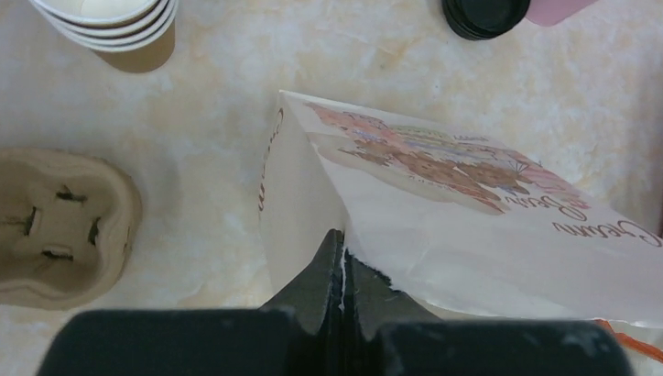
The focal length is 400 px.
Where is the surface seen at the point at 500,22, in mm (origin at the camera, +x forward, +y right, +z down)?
(430, 187, -183)

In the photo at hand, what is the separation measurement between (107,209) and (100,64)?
0.137 meters

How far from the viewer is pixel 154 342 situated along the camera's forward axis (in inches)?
1.26

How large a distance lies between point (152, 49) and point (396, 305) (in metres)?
0.295

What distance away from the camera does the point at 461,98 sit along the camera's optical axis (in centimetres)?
44.3

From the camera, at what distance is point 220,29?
0.381 meters

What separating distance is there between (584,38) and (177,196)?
52.4 centimetres

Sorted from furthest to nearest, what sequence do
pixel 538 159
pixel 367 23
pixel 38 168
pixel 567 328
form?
1. pixel 538 159
2. pixel 367 23
3. pixel 38 168
4. pixel 567 328

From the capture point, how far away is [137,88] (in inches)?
14.12

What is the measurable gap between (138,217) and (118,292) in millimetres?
88

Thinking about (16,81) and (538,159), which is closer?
(16,81)

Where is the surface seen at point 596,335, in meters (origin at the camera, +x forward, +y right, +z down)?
(0.031, 0.022, 0.012)

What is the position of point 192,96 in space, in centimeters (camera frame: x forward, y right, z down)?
(37.0, -12.8, -8.4)

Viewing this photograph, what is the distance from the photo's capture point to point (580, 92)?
48.8 centimetres

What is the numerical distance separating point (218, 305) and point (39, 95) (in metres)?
0.235

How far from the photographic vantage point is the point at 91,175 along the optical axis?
283 millimetres

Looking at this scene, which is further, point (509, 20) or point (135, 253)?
point (509, 20)

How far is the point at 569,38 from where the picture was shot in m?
0.489

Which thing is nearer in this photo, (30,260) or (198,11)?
(30,260)

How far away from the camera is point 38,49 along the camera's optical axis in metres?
0.341

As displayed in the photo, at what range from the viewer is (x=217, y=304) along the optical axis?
1.189 ft

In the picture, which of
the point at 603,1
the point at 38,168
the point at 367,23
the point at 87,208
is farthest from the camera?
the point at 603,1

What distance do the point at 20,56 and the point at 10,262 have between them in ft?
0.572
